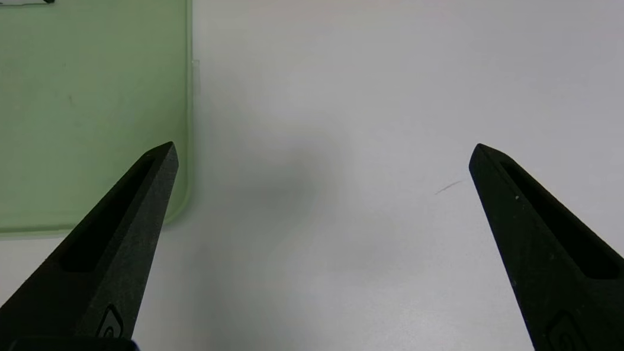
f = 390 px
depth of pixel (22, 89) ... 0.31 m
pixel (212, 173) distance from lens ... 0.30 m
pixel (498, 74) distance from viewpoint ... 0.32 m
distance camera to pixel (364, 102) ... 0.31 m
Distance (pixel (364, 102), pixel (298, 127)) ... 0.06 m
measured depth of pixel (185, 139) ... 0.31 m
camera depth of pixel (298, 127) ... 0.31 m
